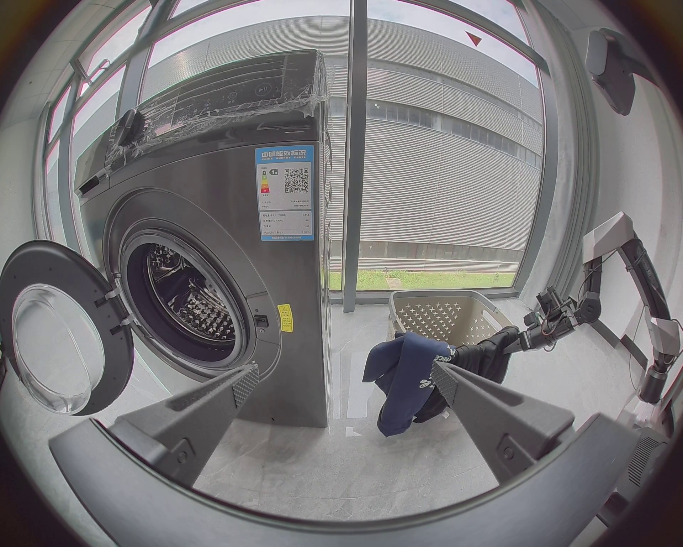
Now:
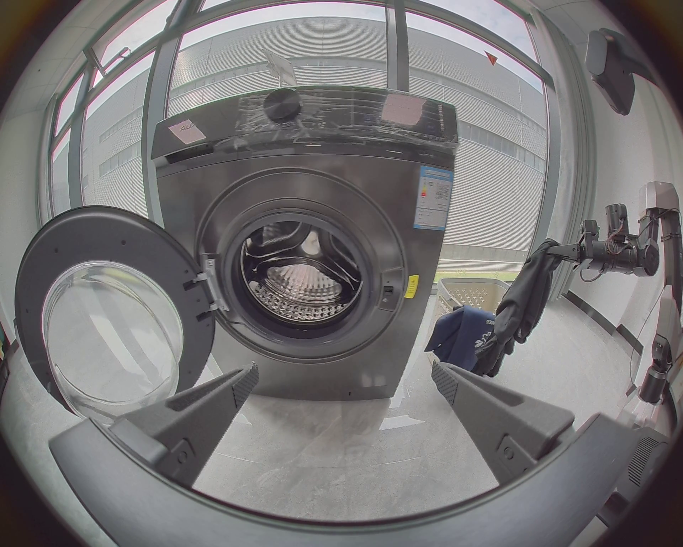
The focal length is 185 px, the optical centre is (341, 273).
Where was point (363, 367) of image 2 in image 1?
[276, 396]
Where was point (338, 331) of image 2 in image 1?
[227, 358]
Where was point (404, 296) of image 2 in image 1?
[281, 329]
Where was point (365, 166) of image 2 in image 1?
[190, 171]
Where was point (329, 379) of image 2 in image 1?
[245, 402]
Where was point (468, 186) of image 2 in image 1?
[447, 180]
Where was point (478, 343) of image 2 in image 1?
[425, 382]
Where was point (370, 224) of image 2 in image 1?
[214, 241]
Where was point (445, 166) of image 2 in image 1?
[295, 140]
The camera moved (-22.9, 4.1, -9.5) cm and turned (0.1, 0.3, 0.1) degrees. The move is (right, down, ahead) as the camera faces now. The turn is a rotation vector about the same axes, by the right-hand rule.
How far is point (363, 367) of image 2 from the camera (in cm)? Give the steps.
In image 1: (276, 396)
Lens distortion: too large to triangulate
Depth: about 47.8 cm
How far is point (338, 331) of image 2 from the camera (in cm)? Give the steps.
In image 1: (227, 358)
Lens distortion: too large to triangulate
Depth: about 42.2 cm
